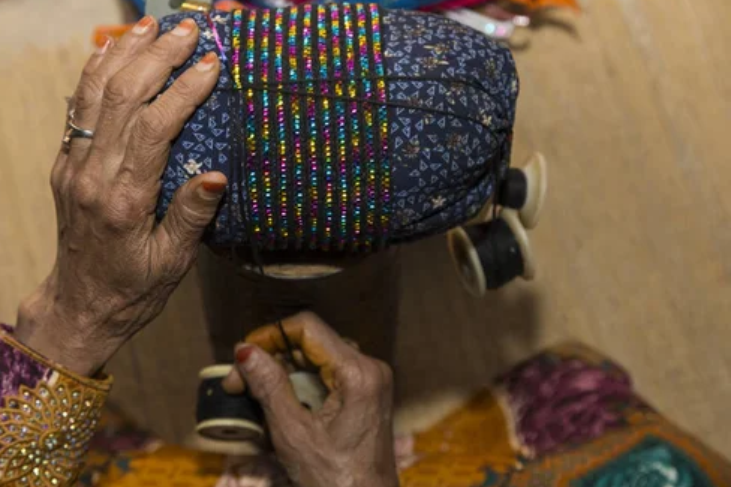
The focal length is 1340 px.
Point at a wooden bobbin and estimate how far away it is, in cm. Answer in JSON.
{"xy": [243, 406], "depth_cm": 69.5}
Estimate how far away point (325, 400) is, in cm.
68.5
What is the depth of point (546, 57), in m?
0.932
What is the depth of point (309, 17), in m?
0.623
